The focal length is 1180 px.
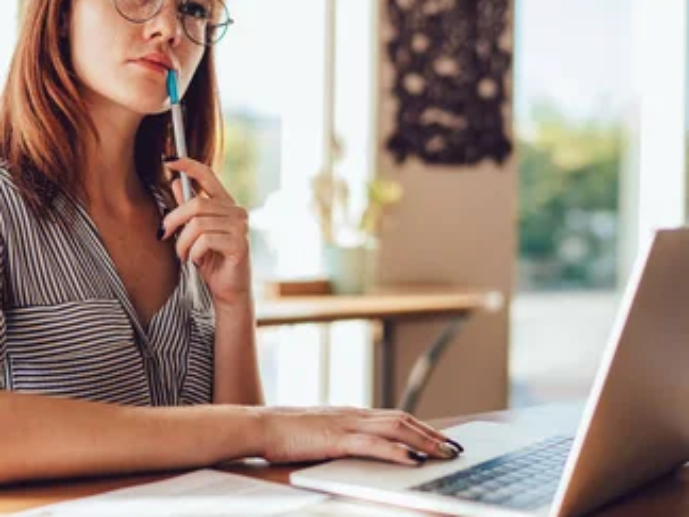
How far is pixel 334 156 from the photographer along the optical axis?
159 inches

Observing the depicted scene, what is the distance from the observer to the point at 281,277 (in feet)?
11.9

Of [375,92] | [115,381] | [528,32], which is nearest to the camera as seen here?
[115,381]

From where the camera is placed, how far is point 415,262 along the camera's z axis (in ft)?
14.2

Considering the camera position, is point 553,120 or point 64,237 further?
point 553,120

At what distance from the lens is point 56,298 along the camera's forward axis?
1.41 meters

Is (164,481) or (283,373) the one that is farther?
(283,373)

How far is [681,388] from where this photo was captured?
1065 millimetres

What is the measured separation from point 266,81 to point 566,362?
2045 mm

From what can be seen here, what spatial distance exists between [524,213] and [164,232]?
3.69 metres

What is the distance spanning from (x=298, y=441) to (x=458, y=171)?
3352 millimetres

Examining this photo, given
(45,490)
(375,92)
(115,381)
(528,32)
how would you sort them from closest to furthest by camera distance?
(45,490) < (115,381) < (375,92) < (528,32)

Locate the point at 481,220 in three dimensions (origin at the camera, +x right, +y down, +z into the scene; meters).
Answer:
(0.52, -0.15, 4.53)

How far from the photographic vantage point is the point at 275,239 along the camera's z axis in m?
4.13

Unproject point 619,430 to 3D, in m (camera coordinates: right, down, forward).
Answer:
(0.22, 0.14, 0.95)

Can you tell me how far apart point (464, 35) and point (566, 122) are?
3.10 feet

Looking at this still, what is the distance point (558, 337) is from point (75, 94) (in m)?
3.93

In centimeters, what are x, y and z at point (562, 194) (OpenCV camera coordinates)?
(96, -28, 522)

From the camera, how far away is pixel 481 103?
4503 millimetres

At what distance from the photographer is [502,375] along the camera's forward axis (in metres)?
4.61

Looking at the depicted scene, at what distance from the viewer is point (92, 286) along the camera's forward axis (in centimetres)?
146

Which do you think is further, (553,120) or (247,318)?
(553,120)

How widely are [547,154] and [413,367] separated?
1357 millimetres
